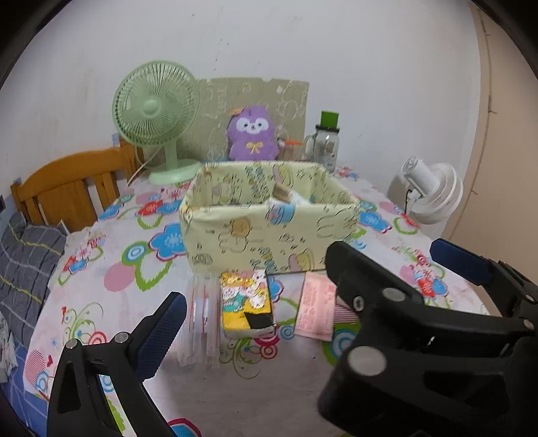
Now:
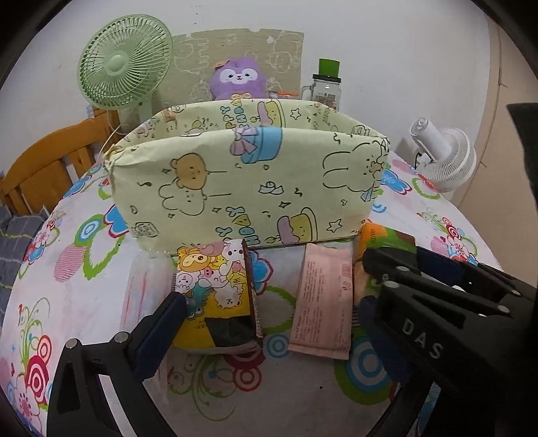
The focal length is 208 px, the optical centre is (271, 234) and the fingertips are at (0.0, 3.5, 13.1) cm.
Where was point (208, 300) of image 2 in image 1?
[245, 303]
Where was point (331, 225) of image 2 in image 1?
[323, 259]
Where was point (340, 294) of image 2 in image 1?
[326, 302]
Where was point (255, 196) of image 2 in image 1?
[276, 242]
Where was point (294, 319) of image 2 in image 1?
[297, 316]
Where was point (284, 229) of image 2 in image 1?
[293, 262]
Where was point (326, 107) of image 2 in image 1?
[324, 170]
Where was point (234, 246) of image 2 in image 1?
[260, 273]
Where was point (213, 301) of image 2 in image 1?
[248, 304]
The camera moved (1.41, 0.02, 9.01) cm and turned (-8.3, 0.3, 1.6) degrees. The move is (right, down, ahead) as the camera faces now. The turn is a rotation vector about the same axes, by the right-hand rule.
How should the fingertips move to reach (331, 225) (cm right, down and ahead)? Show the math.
Same point in image 1: (323, 259)
Lens distortion: small
Without the rotation = (323, 259) rotated by (8.3, -0.3, -1.6) degrees = (322, 227)
Parallax in x = 322 - 331 = -9 px, too small to triangulate
Estimated depth ≈ 15.9 cm
Right of the camera ≈ 4.8 cm
Down from the camera ≈ -0.8 cm
From the fingertips = (right, down, depth) - fingertips = (4.8, -0.8, 15.9) - (0.0, 3.5, 13.1) = (4.8, -4.3, 2.8) cm
Between the fingers? no
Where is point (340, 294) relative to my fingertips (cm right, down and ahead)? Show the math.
Same point in image 1: (326, 302)
Lens distortion: too large to triangulate
Estimated depth ≈ 13.2 cm
Right of the camera ≈ 4.7 cm
Down from the camera ≈ 4.1 cm
From the fingertips = (right, down, depth) - fingertips = (4.7, 4.1, 13.2) - (0.0, 3.5, 13.1) = (4.7, 0.6, 0.1) cm
Between the fingers? maybe
